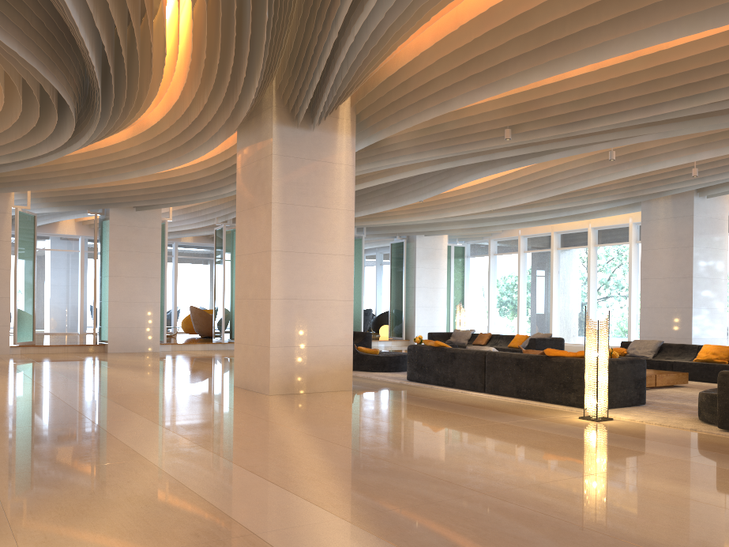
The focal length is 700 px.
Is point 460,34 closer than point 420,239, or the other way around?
point 460,34

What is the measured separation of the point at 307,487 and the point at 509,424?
10.1ft

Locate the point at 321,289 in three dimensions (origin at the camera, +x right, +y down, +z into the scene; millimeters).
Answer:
(-575, 222, 9511)

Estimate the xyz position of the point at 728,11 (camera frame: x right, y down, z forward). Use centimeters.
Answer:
(299, -215, 577)

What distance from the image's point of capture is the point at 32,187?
14.8 meters

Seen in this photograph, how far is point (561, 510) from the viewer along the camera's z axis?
386 cm

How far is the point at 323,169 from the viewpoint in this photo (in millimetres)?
9601

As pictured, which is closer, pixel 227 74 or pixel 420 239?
pixel 227 74

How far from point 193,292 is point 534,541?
2402cm

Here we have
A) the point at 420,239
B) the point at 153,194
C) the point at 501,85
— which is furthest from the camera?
the point at 420,239

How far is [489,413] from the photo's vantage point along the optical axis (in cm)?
764

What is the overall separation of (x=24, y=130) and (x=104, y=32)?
15.5 ft

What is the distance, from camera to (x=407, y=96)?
881cm

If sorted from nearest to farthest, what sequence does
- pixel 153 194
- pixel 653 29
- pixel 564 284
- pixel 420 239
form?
pixel 653 29, pixel 153 194, pixel 564 284, pixel 420 239

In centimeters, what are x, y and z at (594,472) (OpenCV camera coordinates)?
(161, 139, 480)

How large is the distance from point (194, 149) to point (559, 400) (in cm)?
695

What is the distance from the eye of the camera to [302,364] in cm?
932

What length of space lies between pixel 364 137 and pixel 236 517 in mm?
7289

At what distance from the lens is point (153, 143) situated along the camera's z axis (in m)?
11.8

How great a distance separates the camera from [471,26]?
7.13 m

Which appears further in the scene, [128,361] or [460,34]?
[128,361]

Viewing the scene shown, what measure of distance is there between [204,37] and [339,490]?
5.54 meters

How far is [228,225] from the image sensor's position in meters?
19.5
